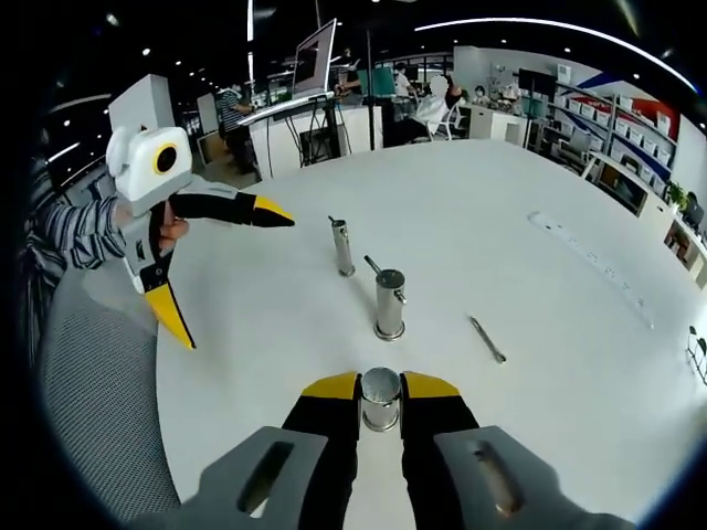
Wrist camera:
How big is the depth gap between the point at column 354, row 104 and the point at column 559, row 274?
Answer:
1.6 m.
Depth of the point at column 352, row 116 from the viewer?
Answer:
1.6 m.
Estimate the distance from the camera to the point at column 274, row 89.
Answer:
3.0 m.
the depth at the point at column 516, row 124?
Answer:
2.4 m.
How far is the point at column 516, row 124 to the point at column 274, row 89?
Answer:
4.0 m.
distance from the point at column 498, row 253 to the point at column 559, row 274?
Answer:
0.1 m.
From the camera, how far is the point at column 498, row 253?
Answer:
0.3 m.
